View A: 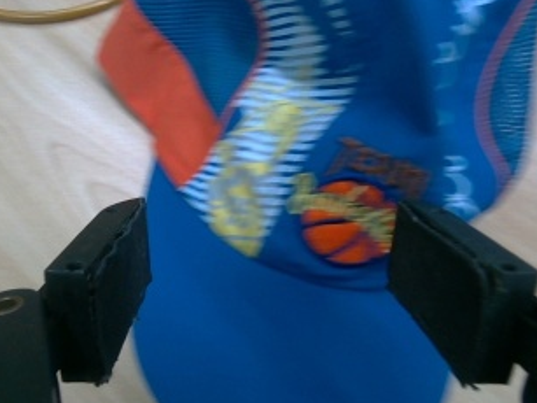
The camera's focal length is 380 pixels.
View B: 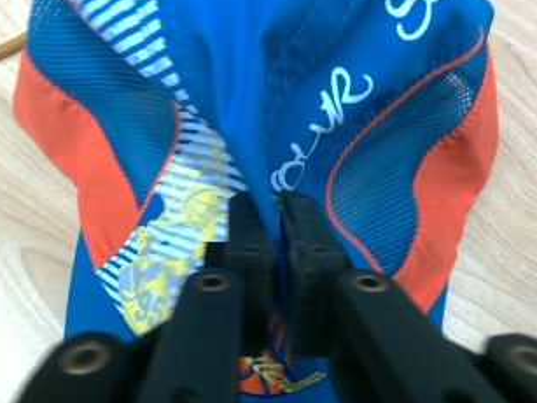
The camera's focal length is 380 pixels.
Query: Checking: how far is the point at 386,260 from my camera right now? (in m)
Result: roughly 0.140 metres
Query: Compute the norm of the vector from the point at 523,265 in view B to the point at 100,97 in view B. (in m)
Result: roughly 0.187 metres
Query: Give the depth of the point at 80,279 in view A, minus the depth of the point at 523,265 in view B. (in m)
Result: -0.111 metres
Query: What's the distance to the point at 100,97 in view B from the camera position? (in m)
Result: roughly 0.131 metres
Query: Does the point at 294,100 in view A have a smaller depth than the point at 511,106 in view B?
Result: yes
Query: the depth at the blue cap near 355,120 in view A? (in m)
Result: roughly 0.145 metres
